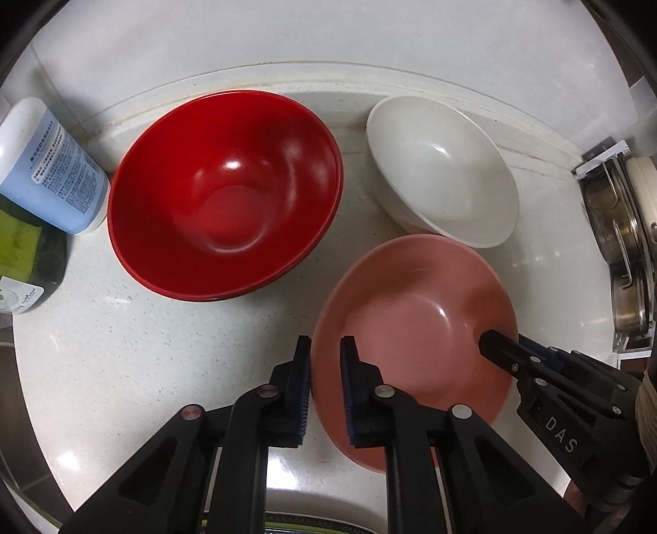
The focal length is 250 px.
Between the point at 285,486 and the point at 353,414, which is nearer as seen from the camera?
the point at 353,414

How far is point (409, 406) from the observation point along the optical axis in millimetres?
67

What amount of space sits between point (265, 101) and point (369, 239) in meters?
0.11

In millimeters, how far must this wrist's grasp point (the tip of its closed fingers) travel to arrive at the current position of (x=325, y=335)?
18

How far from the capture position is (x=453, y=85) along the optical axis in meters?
0.15

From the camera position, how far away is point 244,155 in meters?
0.14

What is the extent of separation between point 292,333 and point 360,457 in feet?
0.28

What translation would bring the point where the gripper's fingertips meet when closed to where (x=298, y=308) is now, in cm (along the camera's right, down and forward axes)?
(-1.7, -1.6, 2.7)

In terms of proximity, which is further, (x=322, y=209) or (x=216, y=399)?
(x=216, y=399)

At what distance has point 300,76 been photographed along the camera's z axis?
137 millimetres

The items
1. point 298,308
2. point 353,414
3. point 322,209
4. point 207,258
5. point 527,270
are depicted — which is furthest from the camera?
point 527,270

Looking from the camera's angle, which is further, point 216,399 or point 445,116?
point 445,116

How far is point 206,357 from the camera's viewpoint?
5.57 inches

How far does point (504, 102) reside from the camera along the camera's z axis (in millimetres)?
166

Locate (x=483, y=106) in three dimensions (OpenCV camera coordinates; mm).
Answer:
(160, -175, 171)

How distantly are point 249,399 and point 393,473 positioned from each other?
4.8cm

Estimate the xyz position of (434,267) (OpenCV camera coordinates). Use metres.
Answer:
(0.065, -0.007, 0.140)

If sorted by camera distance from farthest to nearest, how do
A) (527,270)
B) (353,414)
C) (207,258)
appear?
(527,270) → (207,258) → (353,414)

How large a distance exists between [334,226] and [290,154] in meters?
0.06

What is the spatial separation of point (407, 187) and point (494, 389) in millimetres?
163

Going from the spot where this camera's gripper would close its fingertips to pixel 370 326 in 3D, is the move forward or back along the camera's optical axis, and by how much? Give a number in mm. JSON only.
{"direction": "forward", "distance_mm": 20}

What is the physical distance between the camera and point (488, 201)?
0.550ft

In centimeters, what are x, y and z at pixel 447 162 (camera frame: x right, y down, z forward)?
(10.6, -10.2, 18.4)

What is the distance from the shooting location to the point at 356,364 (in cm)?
9.3

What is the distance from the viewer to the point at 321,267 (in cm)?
16.5

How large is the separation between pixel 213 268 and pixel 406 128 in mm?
169

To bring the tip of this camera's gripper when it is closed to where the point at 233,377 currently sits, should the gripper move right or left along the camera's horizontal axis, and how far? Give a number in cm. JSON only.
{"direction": "left", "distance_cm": 5.7}
